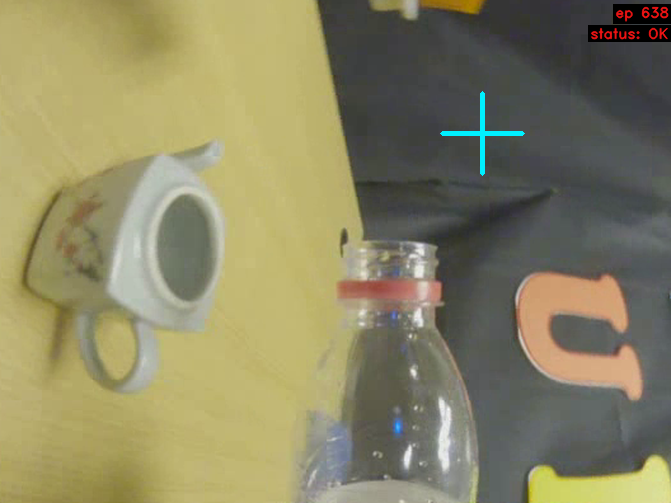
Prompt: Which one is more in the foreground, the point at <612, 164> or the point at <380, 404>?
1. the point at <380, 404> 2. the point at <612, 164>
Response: 1

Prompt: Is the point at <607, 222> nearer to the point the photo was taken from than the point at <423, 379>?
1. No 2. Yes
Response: 1

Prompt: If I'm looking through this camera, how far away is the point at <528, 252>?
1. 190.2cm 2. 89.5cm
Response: 2

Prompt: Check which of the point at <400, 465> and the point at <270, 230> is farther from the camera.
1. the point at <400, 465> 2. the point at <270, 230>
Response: 2

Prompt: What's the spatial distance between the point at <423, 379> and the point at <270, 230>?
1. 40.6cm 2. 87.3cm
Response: 1

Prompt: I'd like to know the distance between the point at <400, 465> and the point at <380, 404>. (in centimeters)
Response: 2.0cm

